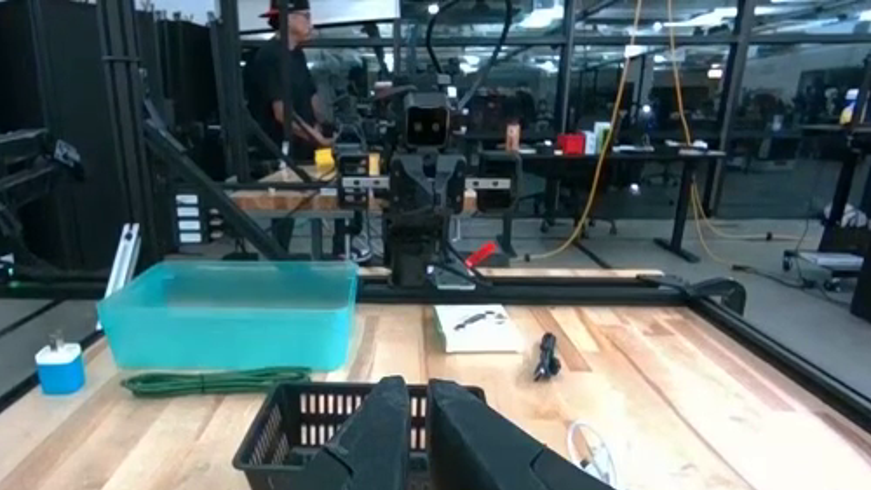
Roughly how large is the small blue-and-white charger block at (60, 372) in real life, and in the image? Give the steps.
Real size: about 4.4 cm
Opposite edges: (58, 348), (63, 395)
Size in the image = sqrt((63 - 58)^2 + (395 - 348)^2) = 47 px
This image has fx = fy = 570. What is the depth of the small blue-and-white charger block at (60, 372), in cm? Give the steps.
Distance from the camera = focal length * real size / size in the image = 570 * 4.4 / 47 = 53.4 cm
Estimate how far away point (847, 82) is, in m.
3.66
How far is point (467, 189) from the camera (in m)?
0.61
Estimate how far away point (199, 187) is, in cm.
73.4
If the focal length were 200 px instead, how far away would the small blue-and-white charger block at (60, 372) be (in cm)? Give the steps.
Distance from the camera = focal length * real size / size in the image = 200 * 4.4 / 47 = 18.7 cm
